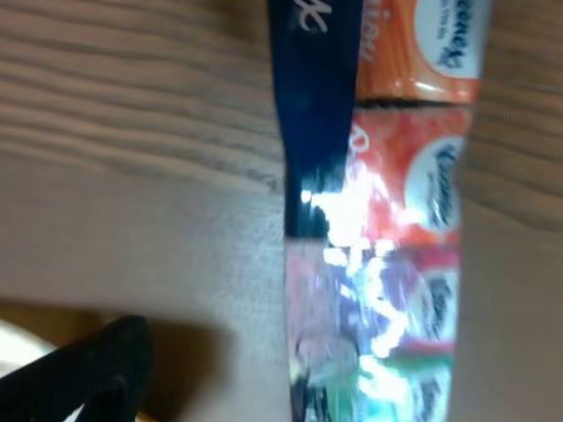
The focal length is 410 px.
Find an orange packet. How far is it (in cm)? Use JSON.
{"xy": [427, 3], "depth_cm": 12.6}
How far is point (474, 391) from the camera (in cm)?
26.0
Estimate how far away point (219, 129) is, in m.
0.194
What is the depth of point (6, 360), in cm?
22.3
